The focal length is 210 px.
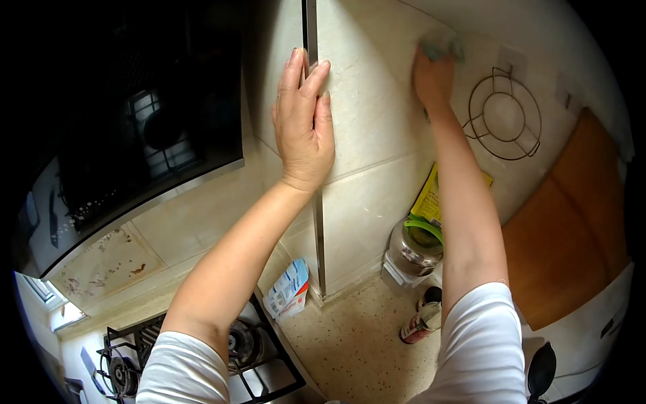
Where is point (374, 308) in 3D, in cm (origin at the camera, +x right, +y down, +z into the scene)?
(13.7, 28.0, 52.6)

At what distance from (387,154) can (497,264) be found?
0.234 metres

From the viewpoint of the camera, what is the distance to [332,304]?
1.759 feet

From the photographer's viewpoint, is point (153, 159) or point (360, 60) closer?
point (360, 60)

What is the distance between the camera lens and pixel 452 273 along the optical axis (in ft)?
0.621

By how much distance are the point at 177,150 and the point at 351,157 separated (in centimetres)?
74.7

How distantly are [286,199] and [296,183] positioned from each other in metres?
0.021

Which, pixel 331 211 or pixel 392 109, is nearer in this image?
pixel 392 109

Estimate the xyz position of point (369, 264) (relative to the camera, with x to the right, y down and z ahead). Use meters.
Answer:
(0.118, 0.150, 0.542)

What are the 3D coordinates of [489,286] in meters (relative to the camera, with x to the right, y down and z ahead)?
(0.157, 0.075, 0.142)

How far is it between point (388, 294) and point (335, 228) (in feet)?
1.118

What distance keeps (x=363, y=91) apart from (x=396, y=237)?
0.329 m

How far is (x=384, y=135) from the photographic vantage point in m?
0.288

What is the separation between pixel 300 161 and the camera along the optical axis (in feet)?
0.680

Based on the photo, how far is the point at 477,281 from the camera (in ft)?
0.517

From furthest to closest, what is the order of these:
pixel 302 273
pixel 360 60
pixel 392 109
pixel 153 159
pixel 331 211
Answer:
pixel 153 159
pixel 302 273
pixel 331 211
pixel 392 109
pixel 360 60

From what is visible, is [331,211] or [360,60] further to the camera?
[331,211]

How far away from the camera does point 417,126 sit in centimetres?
31.2

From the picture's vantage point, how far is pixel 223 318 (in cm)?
18.8

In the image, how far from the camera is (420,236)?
1.431 ft

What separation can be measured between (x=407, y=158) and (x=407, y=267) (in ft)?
0.858

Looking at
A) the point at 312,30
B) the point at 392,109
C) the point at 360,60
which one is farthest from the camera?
the point at 392,109

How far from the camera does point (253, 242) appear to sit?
0.680ft
